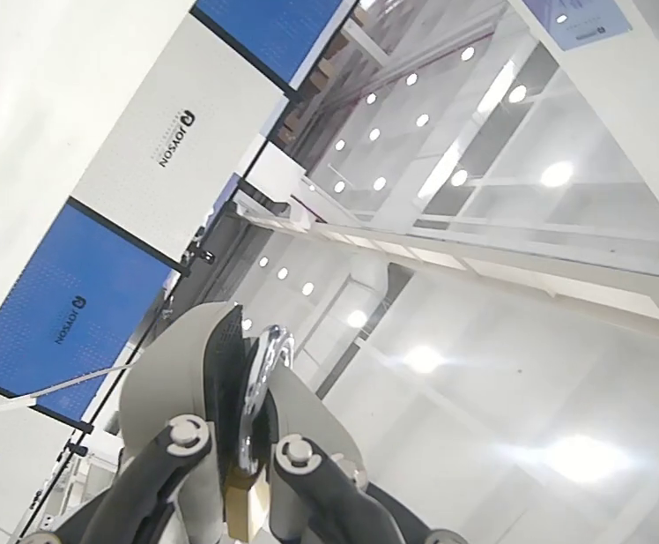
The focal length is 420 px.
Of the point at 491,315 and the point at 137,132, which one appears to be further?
the point at 491,315

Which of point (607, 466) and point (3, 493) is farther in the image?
point (607, 466)

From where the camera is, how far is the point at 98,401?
2.847m

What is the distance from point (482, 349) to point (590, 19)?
142.25 inches

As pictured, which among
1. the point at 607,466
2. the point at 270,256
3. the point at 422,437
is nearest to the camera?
the point at 607,466

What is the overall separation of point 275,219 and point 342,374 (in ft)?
11.398

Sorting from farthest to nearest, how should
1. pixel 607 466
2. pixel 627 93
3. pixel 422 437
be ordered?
pixel 422 437 > pixel 607 466 > pixel 627 93

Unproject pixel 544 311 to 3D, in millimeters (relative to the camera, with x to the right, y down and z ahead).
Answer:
(2546, 492, 5438)

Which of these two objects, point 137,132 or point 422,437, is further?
point 422,437

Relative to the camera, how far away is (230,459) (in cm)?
11.2

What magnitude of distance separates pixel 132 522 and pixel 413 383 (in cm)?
607.0

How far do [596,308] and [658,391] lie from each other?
1049mm

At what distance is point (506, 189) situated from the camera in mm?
6050

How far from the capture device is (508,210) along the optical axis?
5900 millimetres

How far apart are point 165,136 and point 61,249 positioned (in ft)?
3.436

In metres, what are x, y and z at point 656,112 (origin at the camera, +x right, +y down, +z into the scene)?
(2.340, -1.132, 3.496)

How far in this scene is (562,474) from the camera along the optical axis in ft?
14.610

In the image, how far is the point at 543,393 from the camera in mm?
4957

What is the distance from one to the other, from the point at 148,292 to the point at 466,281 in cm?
458.3

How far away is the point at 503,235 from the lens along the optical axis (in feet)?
18.783

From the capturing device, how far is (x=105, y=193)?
270.6 centimetres

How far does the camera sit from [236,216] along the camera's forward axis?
890.8 centimetres

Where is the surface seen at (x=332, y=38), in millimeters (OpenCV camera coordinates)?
(6, -1540, 3093)
